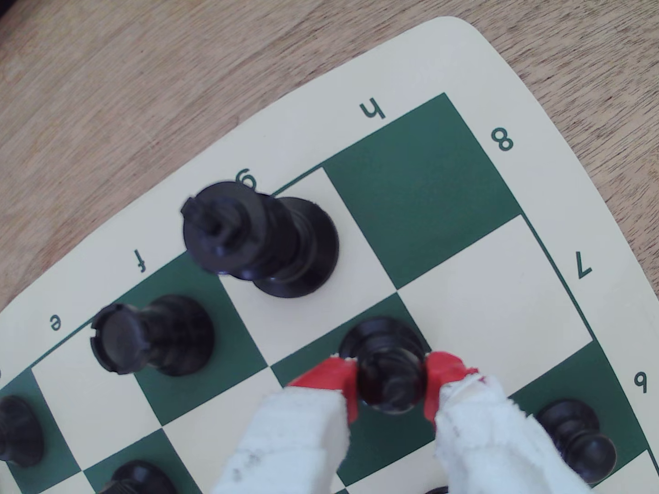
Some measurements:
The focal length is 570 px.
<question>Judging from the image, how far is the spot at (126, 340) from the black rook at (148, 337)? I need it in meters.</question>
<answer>From the spot at (126, 340) to the black rook at (148, 337) it is 0.005 meters.</answer>
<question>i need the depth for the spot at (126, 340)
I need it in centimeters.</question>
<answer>Measured from the camera, the spot at (126, 340) is 11.3 centimeters away.</answer>
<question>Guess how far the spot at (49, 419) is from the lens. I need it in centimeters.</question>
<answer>Seen from the camera, the spot at (49, 419) lies at a depth of 15.0 centimeters.</answer>
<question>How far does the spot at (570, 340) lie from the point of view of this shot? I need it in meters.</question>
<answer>Measured from the camera, the spot at (570, 340) is 0.130 meters away.</answer>
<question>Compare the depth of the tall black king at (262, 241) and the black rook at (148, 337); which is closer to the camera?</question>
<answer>Between the tall black king at (262, 241) and the black rook at (148, 337), the lens is nearest to the tall black king.</answer>
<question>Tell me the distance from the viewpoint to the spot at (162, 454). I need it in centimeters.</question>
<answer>The range from the camera to the spot at (162, 454) is 14.3 centimeters.</answer>
